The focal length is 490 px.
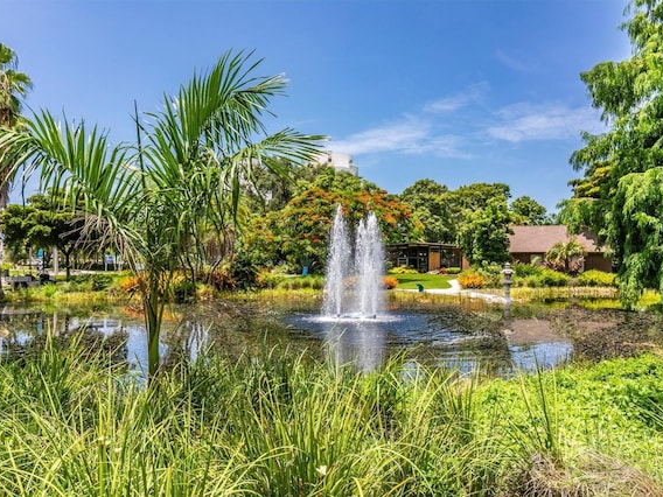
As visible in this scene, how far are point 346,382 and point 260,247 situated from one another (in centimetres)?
2488

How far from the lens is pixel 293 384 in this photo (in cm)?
310

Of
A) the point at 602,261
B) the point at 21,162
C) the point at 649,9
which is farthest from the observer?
the point at 602,261

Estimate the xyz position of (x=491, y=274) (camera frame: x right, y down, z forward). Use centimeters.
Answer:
(923, 151, 2826)

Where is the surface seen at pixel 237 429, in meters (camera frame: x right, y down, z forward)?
(-0.50, 0.96, 2.57)

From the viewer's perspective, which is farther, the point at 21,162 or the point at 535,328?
the point at 535,328

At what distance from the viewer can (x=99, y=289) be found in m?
22.1

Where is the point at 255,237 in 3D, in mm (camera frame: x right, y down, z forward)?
(-4387, -637, 27889)

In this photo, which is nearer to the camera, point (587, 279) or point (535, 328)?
point (535, 328)

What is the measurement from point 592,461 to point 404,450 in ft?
3.40

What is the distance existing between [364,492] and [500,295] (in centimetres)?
2212

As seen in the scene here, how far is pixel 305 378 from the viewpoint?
353 centimetres

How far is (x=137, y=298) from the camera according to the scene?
764 inches

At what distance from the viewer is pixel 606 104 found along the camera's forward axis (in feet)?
25.5

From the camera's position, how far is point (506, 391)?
4.86 meters

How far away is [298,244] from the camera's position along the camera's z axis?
2744cm

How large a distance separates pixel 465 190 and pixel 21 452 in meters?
52.9

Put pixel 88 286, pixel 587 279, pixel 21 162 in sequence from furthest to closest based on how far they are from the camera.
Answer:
pixel 587 279, pixel 88 286, pixel 21 162

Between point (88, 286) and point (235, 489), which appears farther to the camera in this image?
point (88, 286)

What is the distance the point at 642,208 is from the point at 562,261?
27619 mm

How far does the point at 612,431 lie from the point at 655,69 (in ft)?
14.4

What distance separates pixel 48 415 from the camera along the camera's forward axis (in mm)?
2440

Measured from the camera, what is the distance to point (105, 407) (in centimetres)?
264
